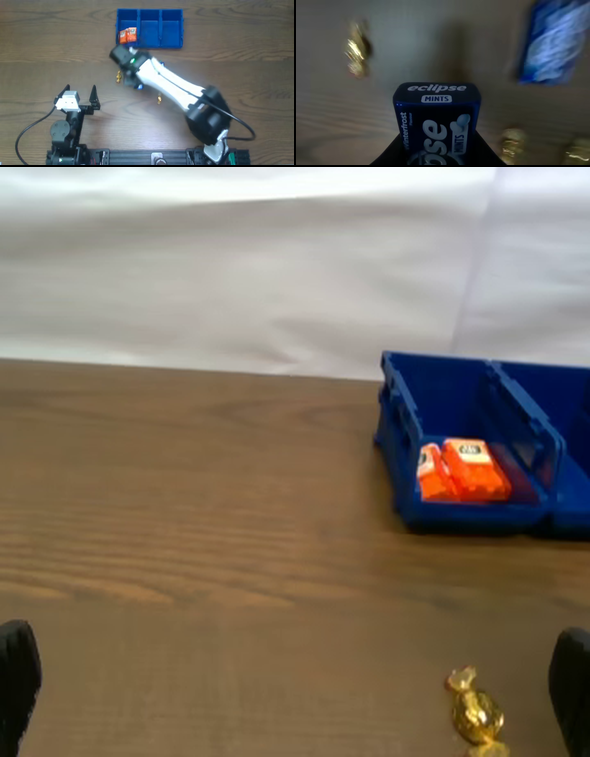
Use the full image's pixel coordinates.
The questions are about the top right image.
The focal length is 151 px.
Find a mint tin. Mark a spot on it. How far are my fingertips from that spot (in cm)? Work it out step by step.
Where the fingertips would meet: at (442, 129), depth ≈ 9.9 cm
Mint tin: at (436, 114), depth ≈ 6.1 cm
Ahead = object depth - fingertip depth = 6.1 - 9.9 = -3.8 cm
Right of the fingertips ≈ -0.3 cm
Down from the fingertips ≈ -1.8 cm
Straight-line distance = √(ahead² + right² + down²) = √((-3.8)² + (-0.3)² + (-1.8)²) = 4.2 cm
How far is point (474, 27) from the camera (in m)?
0.161
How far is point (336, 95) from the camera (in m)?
0.181
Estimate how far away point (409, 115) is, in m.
0.061
